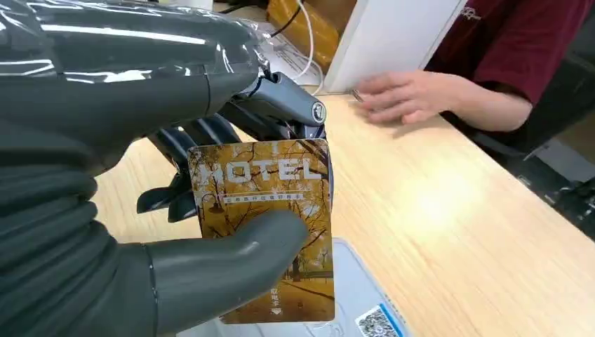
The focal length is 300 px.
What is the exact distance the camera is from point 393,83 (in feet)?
1.45
